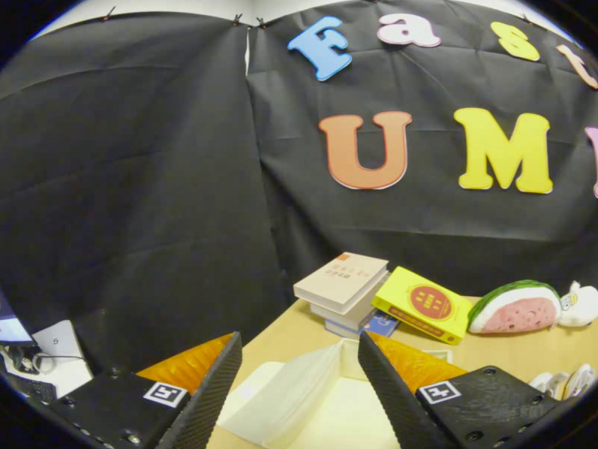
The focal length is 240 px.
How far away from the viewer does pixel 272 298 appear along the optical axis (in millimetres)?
1039

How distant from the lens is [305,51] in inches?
30.61

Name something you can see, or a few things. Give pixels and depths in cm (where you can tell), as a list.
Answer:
- yellow book (422,303): 51.2 cm
- wooden table (569,348)
- pale shoe (584,380)
- watermelon plush (516,307)
- storage box (321,412)

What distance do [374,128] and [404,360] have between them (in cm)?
84.3

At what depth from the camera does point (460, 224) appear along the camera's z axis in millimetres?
677

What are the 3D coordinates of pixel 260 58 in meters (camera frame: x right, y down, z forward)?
(-0.182, -0.870, 0.839)

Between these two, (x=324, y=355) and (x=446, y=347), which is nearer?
(x=324, y=355)

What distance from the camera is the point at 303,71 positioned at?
32.37 inches

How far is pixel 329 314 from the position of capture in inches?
22.43

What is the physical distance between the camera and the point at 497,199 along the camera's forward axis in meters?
0.59

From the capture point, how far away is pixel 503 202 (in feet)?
1.89

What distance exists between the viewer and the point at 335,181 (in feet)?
2.92

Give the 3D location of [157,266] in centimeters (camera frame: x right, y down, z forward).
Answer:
(-46.2, 15.2, 67.8)

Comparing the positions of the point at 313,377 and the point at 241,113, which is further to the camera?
the point at 241,113

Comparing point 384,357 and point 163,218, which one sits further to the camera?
point 163,218

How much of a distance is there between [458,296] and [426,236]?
279 millimetres

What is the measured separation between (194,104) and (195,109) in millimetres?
26

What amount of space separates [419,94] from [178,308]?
1192mm
